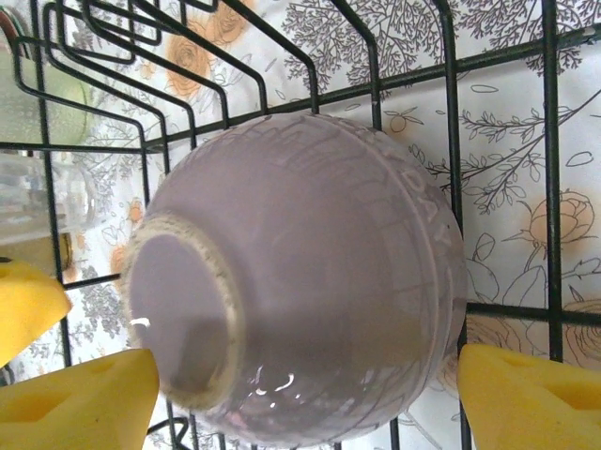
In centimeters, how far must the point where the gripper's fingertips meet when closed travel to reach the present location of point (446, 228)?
5.3

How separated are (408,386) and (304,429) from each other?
1.11 inches

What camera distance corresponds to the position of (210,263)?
0.083 metres

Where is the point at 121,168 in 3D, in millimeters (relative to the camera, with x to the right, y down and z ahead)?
(-141, -44, 282)

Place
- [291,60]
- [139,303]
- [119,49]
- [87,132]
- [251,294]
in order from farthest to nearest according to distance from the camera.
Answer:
[87,132] → [119,49] → [291,60] → [139,303] → [251,294]

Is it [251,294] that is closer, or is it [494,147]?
[251,294]

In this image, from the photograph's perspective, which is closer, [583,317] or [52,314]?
[583,317]

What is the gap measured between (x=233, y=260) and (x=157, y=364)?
0.137 feet

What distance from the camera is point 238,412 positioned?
0.277 ft

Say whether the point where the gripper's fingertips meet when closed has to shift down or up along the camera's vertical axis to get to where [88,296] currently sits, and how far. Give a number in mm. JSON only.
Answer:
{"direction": "down", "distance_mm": 31}

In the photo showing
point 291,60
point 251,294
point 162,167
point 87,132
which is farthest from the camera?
point 87,132

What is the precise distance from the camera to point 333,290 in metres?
0.082

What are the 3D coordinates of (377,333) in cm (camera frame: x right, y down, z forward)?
(1.7, 2.5, 8.5)

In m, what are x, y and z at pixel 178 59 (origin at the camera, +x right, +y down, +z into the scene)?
(-0.079, -0.105, 0.230)

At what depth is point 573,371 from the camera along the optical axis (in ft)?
0.240

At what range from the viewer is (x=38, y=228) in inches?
11.22

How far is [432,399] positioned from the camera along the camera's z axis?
0.493 feet

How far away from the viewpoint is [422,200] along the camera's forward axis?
9.8 cm

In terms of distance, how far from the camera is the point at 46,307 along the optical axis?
0.509ft

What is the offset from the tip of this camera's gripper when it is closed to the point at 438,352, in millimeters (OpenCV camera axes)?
(35, -1, 5)

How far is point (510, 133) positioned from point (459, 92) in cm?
2.4

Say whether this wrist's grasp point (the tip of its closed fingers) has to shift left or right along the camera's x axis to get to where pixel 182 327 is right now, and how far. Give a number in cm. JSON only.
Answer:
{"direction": "left", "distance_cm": 3.1}

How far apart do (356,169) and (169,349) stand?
6.6 cm

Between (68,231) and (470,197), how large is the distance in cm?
31.3

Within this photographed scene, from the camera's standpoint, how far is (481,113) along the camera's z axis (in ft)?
0.430

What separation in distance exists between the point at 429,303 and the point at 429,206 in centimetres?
2.6

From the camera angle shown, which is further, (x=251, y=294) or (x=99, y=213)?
(x=99, y=213)
